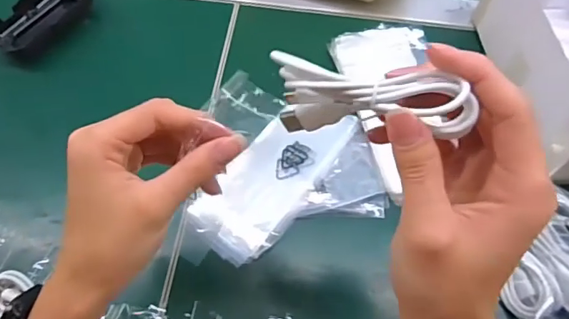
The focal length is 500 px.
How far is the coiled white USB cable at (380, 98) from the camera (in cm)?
23.7
